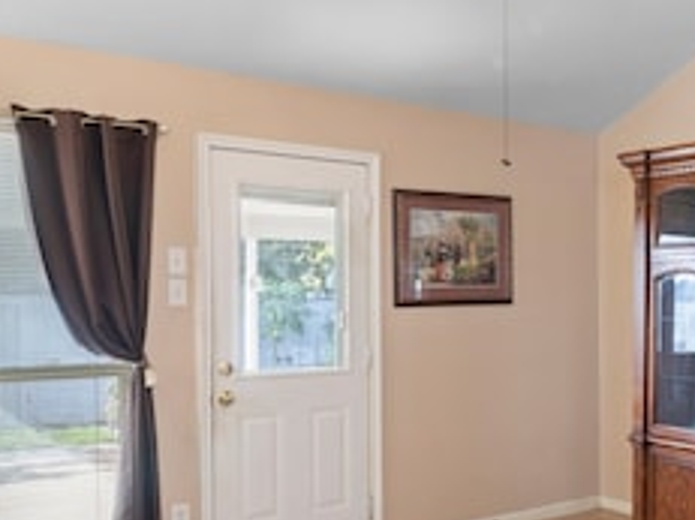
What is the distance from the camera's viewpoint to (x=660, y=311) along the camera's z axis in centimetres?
413

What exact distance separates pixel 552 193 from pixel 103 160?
2482 millimetres

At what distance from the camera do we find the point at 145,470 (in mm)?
4083

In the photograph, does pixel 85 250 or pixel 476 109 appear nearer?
pixel 85 250

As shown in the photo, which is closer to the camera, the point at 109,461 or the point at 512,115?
the point at 109,461

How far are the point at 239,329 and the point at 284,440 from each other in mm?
594

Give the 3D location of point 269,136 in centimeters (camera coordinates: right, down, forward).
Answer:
(-33, -58, 452)

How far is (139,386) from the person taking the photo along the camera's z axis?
412 centimetres

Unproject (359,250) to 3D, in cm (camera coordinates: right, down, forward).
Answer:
(9, -4, 472)

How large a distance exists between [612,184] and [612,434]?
5.16ft

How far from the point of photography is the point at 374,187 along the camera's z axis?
15.5 feet

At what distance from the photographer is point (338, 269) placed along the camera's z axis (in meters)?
4.70

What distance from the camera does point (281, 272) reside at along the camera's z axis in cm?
456

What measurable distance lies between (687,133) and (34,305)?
332 cm

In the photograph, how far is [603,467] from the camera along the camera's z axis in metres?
5.36

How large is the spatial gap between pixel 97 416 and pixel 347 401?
1.15 metres

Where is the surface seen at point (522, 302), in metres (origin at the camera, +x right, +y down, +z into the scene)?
(1.03, 0.25, 5.14)

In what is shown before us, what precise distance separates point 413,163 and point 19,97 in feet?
5.96

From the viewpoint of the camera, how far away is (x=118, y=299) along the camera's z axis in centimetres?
408

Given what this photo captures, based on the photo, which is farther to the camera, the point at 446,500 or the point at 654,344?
the point at 446,500

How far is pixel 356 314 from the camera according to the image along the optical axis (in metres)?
4.71
